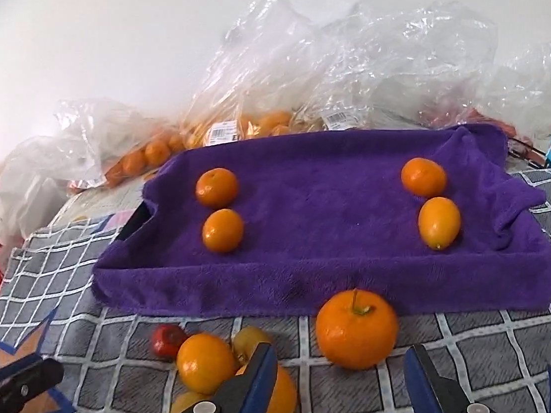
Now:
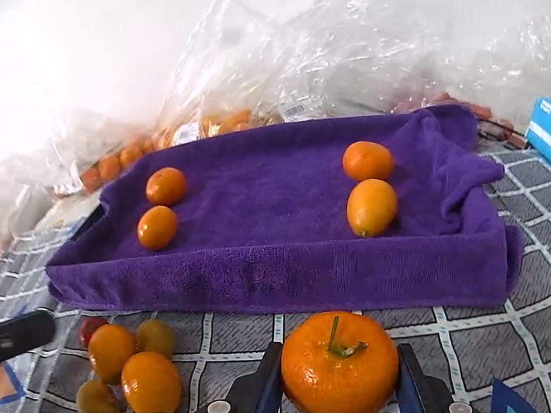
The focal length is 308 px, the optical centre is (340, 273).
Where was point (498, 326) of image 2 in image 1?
[547, 325]
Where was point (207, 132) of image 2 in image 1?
[247, 132]
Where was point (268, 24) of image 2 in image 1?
[308, 28]
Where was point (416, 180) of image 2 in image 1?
[464, 195]
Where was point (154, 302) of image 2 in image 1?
[239, 308]
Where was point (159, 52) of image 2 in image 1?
[188, 46]
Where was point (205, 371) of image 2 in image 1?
[312, 374]
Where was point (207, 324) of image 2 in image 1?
[303, 329]
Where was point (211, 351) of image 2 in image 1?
[311, 355]
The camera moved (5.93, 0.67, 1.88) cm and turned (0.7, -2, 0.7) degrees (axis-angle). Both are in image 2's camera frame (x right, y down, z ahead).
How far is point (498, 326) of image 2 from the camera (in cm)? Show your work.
Match in image 1: (547, 325)
Lens distortion: too large to triangulate
Depth ≈ 14.1 cm
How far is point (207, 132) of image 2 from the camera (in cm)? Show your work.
Match in image 1: (247, 132)
Lens distortion: too large to triangulate
Depth ≈ 33.4 cm
